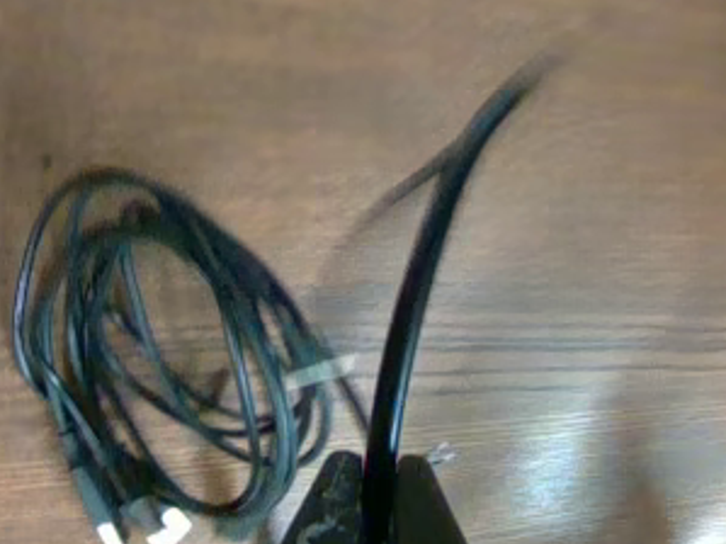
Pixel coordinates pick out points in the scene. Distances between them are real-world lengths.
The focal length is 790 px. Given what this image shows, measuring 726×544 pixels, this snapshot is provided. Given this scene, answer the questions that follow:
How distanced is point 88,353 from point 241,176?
0.290 ft

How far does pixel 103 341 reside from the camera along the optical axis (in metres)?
0.305

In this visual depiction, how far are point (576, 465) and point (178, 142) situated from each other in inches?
9.46

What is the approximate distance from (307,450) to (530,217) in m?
0.144

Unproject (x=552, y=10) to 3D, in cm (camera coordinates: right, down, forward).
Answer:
(8.8, -12.1, 35.5)

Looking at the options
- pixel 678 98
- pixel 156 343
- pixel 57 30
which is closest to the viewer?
pixel 57 30

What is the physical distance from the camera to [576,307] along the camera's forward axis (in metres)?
0.376

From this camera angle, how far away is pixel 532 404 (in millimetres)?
373

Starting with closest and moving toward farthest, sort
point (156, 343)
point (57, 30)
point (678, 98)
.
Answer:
point (57, 30), point (156, 343), point (678, 98)

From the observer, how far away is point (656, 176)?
385 mm

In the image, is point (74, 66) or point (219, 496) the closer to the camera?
point (74, 66)

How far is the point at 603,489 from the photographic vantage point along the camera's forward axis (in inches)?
15.46

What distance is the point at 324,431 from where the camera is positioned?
33.8 cm

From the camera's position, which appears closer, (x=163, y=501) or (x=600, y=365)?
(x=163, y=501)

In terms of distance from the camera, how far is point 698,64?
38.6 centimetres

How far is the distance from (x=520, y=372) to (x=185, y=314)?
0.156 metres

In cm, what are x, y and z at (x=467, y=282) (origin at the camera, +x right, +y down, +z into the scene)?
(4.7, 0.5, 35.5)

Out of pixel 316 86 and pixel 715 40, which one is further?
pixel 715 40

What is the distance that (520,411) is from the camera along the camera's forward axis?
371mm

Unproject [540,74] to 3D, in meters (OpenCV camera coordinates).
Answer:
(0.082, -0.092, 0.356)

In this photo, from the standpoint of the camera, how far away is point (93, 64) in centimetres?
29.2

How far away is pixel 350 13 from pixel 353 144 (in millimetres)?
55

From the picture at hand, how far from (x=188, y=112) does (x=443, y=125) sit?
0.359 feet
